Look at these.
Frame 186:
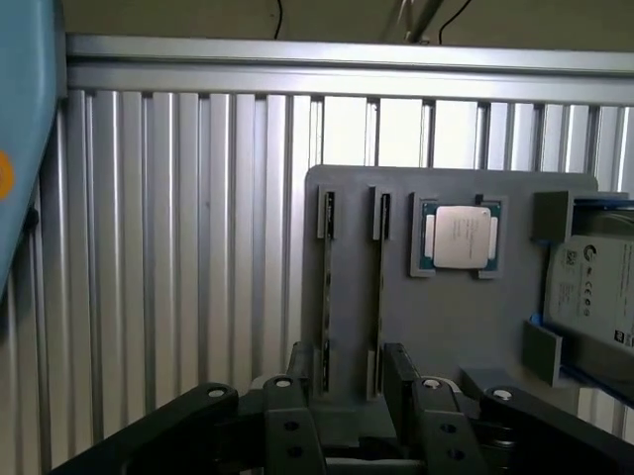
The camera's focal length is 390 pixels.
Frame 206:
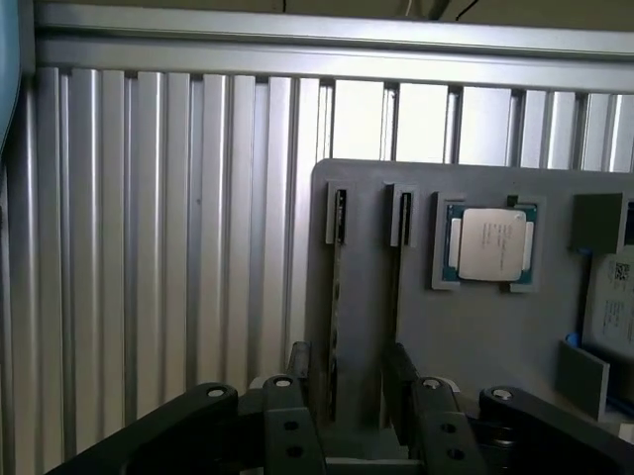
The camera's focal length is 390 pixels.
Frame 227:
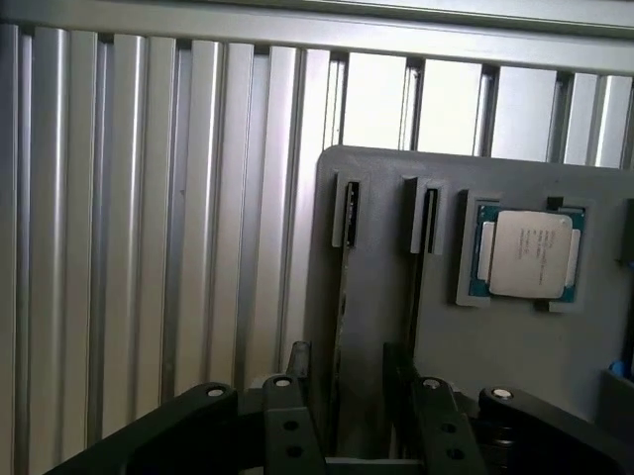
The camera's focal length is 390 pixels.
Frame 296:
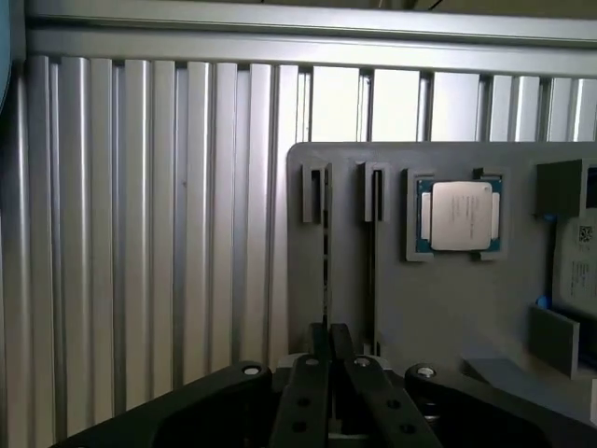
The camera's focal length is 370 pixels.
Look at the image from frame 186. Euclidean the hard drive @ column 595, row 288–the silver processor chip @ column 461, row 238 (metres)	0.08
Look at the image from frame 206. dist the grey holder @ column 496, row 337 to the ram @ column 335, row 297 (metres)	0.11
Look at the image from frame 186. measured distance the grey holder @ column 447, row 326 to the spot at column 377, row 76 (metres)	0.19
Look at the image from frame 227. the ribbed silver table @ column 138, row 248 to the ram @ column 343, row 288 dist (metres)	0.11
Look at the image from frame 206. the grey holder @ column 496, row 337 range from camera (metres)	0.24
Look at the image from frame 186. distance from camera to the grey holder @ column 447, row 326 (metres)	0.28
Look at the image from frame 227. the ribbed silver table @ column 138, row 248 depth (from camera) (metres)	0.21
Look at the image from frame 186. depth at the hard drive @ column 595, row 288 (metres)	0.23
